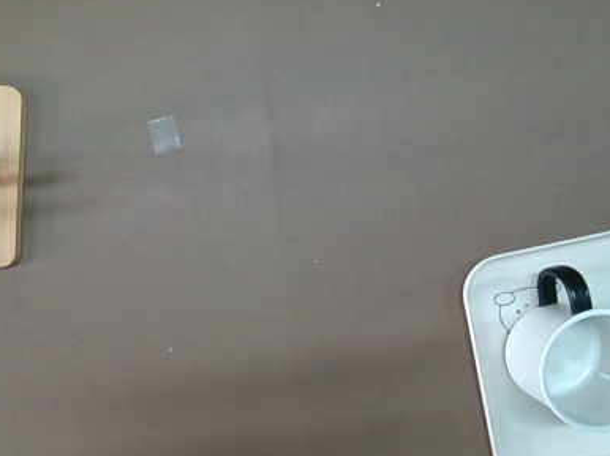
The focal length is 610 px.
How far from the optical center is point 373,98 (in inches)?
21.91

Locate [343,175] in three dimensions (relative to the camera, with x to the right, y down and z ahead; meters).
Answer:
(0.033, -0.045, 0.553)

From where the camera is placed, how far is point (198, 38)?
54.7 centimetres

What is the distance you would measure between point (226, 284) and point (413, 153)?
200mm

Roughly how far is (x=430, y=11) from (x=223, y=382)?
372 millimetres

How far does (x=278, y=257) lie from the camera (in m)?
0.546

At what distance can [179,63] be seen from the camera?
54.5 centimetres

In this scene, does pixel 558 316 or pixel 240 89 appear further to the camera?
pixel 240 89

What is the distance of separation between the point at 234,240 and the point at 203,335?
0.090m

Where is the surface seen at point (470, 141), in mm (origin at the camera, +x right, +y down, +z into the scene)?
(142, -74, 561)

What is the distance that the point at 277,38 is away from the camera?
55.2 cm

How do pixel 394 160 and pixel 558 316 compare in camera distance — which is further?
pixel 394 160

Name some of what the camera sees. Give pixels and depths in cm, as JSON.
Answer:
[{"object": "cup", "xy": [583, 363], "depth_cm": 56.1}, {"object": "tray", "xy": [495, 428], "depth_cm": 55.2}]

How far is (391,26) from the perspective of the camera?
1.835 feet

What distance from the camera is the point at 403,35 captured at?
22.05 inches

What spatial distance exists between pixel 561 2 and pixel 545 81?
0.068 metres

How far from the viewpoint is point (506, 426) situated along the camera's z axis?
0.553m
